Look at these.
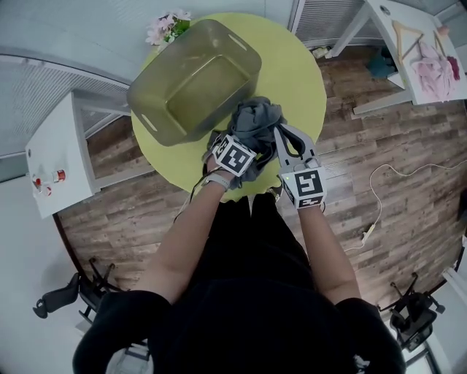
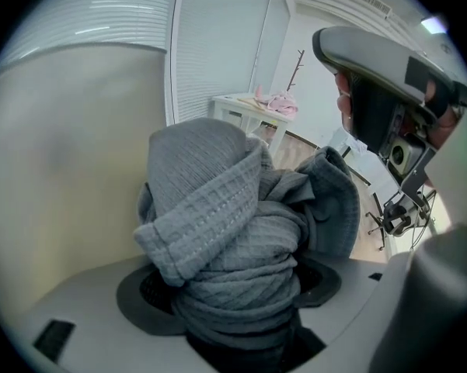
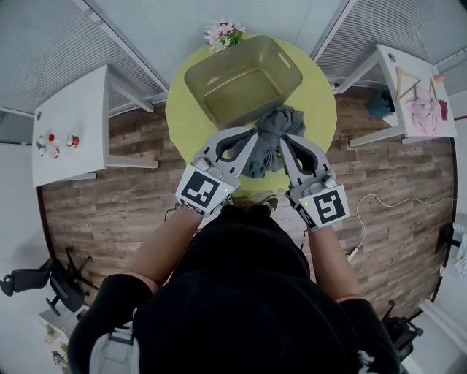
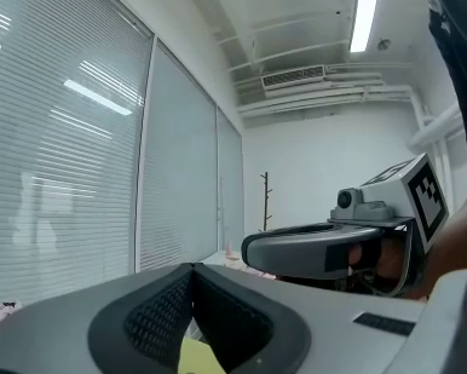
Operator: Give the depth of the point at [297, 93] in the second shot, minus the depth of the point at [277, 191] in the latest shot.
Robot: -1.14 meters
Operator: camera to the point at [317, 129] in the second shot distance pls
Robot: ~1.98 meters
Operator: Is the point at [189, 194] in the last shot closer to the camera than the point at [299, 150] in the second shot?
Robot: yep
